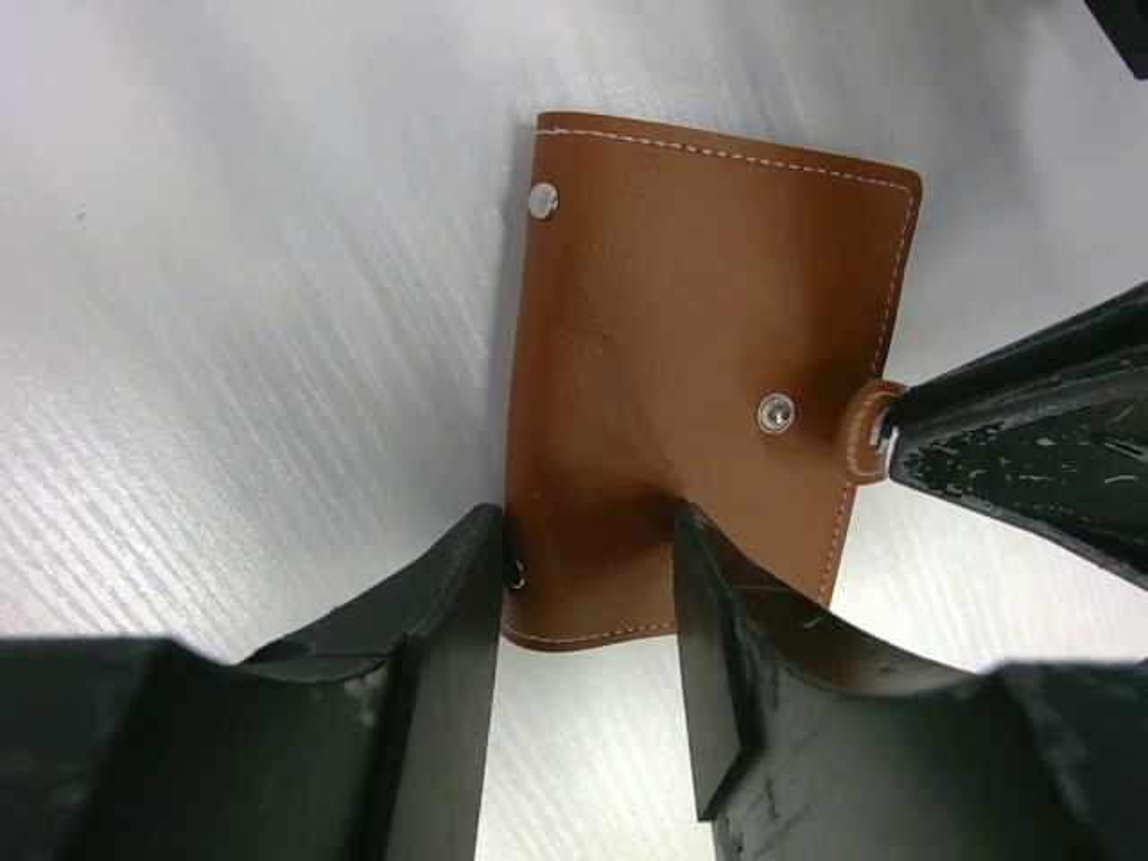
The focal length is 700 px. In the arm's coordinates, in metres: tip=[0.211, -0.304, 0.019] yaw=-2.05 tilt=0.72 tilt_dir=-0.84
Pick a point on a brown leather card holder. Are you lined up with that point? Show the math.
Brown leather card holder: pixel (711, 273)
Where the gripper would land if lowered straight down: (584, 518)
Offset right in the picture ≈ 0.027 m
Offset up in the picture ≈ 0.051 m
Picture right, in the arm's axes = (cos(yaw), sin(yaw)) = (cos(-2.05), sin(-2.05)) = (-0.461, -0.887)
Picture up, in the arm's axes = (-sin(yaw), cos(yaw)) = (0.887, -0.461)
Move = offset right · picture right + offset up · picture up = 0.027 · (-0.461, -0.887) + 0.051 · (0.887, -0.461) = (0.033, -0.047) m
Target = tip + move = (0.211, -0.304) + (0.033, -0.047) = (0.244, -0.351) m
Distance to move = √(0.033² + (-0.047)²) = 0.057 m
Lined up (within 0.02 m)? 0.057 ≥ 0.02, so no
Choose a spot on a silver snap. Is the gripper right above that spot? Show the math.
Silver snap: pixel (544, 196)
Where the gripper would land if lowered straight down: (584, 518)
Offset right in the picture ≈ -0.008 m
Offset up in the picture ≈ 0.066 m
Picture right, in the arm's axes = (cos(yaw), sin(yaw)) = (cos(-2.05), sin(-2.05)) = (-0.461, -0.887)
Picture up, in the arm's axes = (-sin(yaw), cos(yaw)) = (0.887, -0.461)
Move = offset right · picture right + offset up · picture up = -0.008 · (-0.461, -0.887) + 0.066 · (0.887, -0.461) = (0.062, -0.023) m
Target = tip + move = (0.211, -0.304) + (0.062, -0.023) = (0.273, -0.327) m
Distance to move = √(0.062² + (-0.023)²) = 0.066 m
Lined up (within 0.02 m)? 0.066 ≥ 0.02, so no
